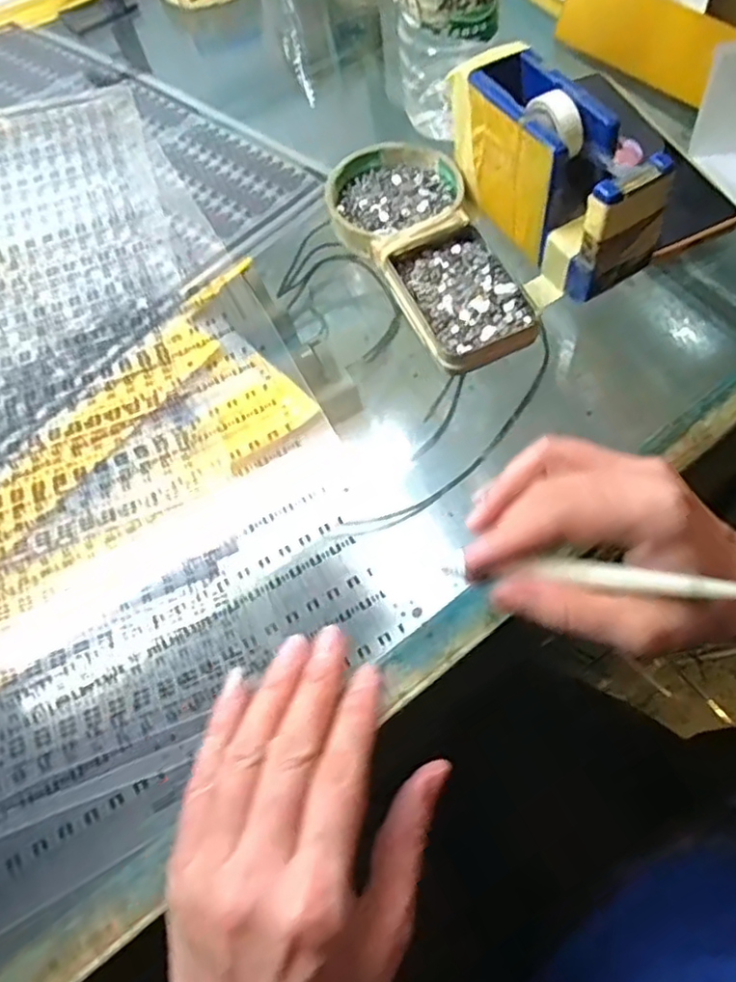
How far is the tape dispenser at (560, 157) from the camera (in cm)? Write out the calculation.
Edges: (478, 55), (638, 271)
True size ~ 14.9 cm
Size in pixels = sqrt((638 - 478)**2 + (271 - 55)**2) = 269 px
Focal length ~ 670 px
Depth = focal length * true size / size in pixels = 670 * 14.9 / 269 = 37.1 cm
